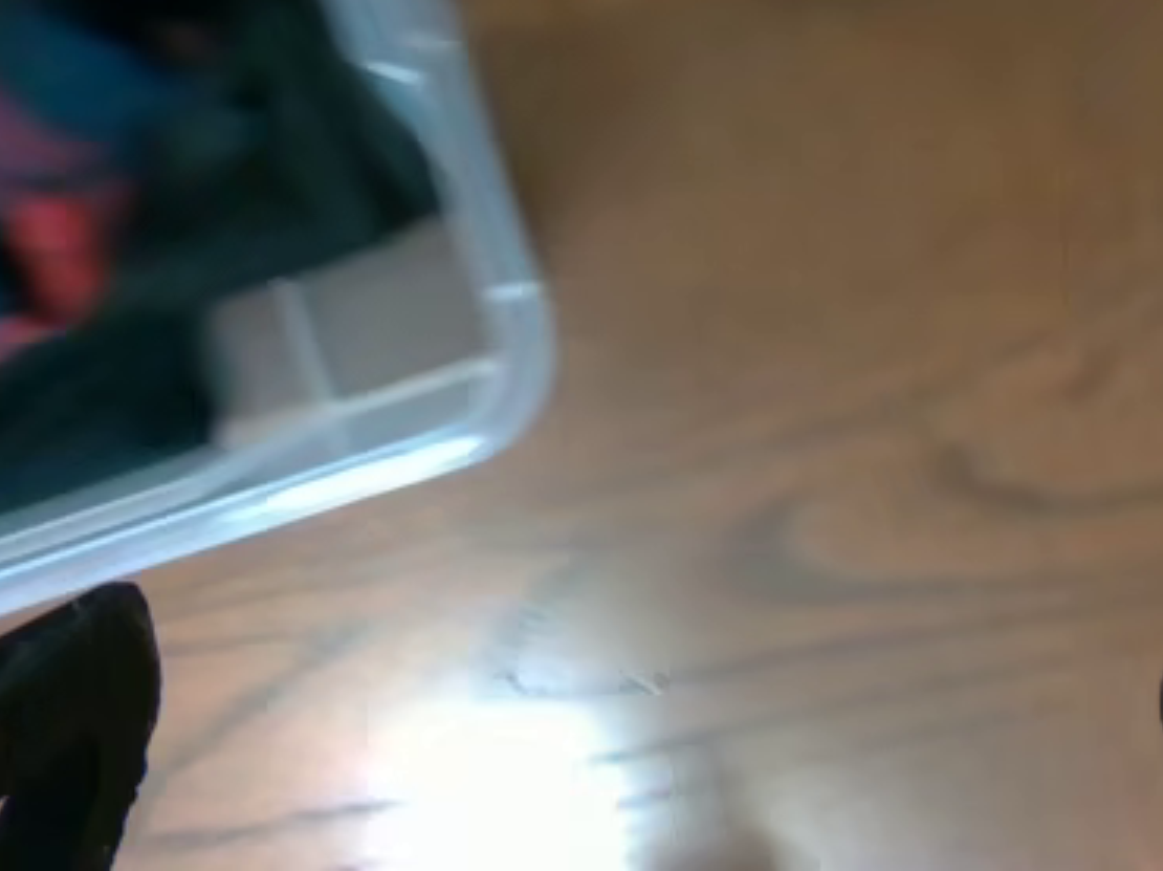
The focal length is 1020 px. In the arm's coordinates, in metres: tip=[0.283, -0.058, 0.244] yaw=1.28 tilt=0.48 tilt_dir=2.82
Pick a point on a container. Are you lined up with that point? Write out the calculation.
Container: at (388, 350)
Going straight down, the gripper lands at: (652, 438)
Gap right in the picture ≈ -0.091 m
Gap up in the picture ≈ 0.030 m
Picture right, in the arm's axes = (cos(yaw), sin(yaw)) = (cos(1.28), sin(1.28)) = (0.287, 0.958)
Picture up, in the arm's axes = (-sin(yaw), cos(yaw)) = (-0.958, 0.287)
Move = gap right × picture right + gap up × picture up = -0.091 × (0.287, 0.958) + 0.030 × (-0.958, 0.287) = (-0.055, -0.079) m
Goal = tip + move = (0.283, -0.058) + (-0.055, -0.079) = (0.228, -0.137) m
Distance to move = √((-0.055)² + (-0.079)²) = 0.096 m
Lined up (within 0.02 m)? 0.096 ≥ 0.02, so no
